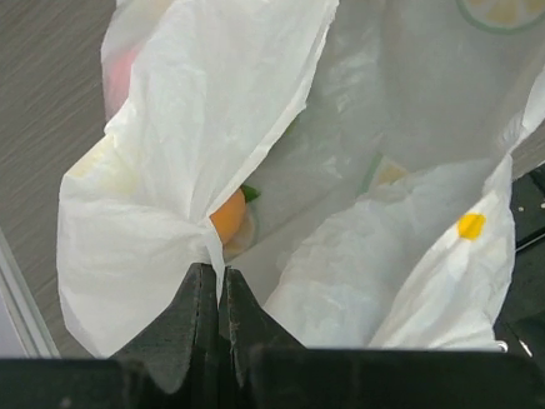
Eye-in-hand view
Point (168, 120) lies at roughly 0.163 metres from the camera.
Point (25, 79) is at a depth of 0.462 metres.
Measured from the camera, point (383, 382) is 0.034 metres away.
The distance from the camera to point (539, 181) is 0.357 metres.
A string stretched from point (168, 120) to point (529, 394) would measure 0.145 metres.
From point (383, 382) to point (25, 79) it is 0.513 metres.
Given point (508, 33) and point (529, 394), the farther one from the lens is point (508, 33).
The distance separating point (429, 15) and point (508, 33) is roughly 0.053 metres.
